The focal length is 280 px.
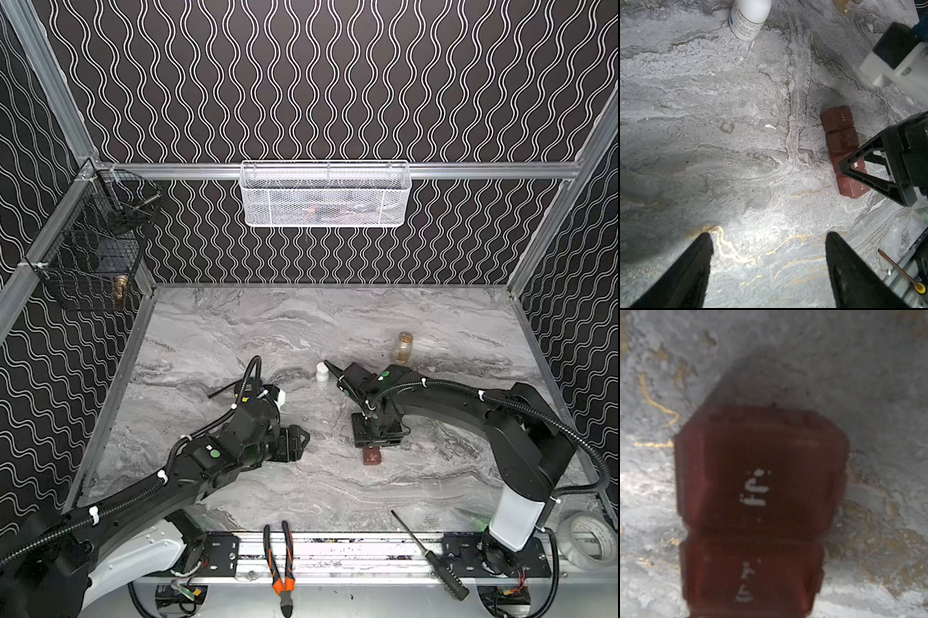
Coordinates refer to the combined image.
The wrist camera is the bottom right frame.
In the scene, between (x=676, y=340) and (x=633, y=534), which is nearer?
(x=676, y=340)

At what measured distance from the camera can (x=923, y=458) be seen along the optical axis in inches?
3.61

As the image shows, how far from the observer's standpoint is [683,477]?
0.06 m

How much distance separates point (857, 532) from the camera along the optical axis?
0.10 m

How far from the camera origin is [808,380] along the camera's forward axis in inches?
3.13

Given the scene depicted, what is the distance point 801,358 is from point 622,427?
0.06 meters

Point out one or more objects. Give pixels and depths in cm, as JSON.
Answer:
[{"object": "containers", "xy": [750, 566], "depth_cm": 7.2}]

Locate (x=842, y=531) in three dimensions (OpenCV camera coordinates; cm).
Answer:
(2.4, 2.3, 10.1)

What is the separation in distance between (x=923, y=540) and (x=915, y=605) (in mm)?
32

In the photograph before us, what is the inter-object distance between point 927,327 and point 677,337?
65 millimetres

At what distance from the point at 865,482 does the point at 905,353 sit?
0.120ft

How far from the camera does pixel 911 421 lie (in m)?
0.09

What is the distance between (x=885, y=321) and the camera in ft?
0.25

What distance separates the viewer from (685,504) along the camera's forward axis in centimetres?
6.5

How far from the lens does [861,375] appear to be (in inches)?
3.17

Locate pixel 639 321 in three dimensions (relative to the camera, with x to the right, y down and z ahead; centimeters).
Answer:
(-3.6, -3.5, 7.0)

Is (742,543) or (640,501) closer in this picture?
(742,543)
